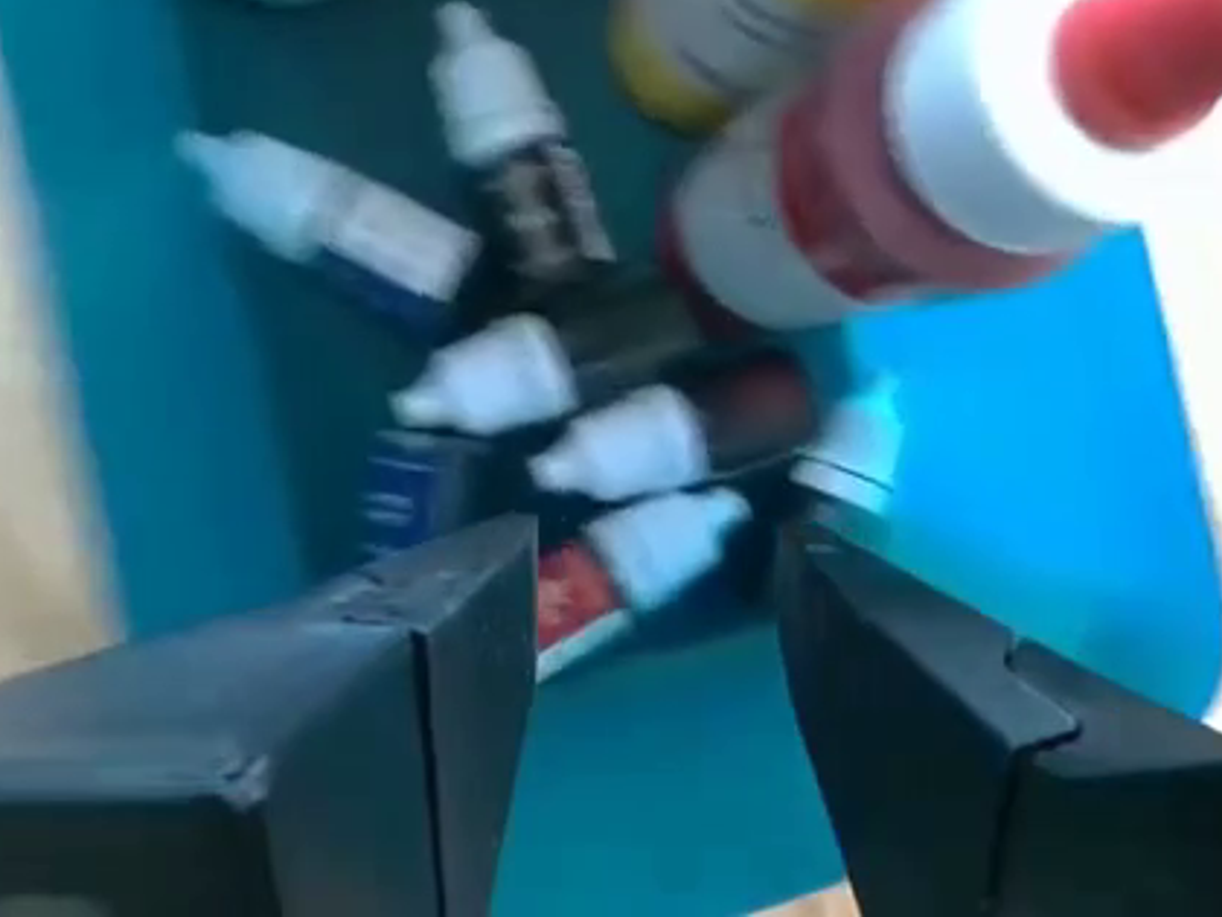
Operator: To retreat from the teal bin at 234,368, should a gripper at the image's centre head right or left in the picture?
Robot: right
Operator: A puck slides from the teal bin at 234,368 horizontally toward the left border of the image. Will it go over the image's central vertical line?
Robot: no
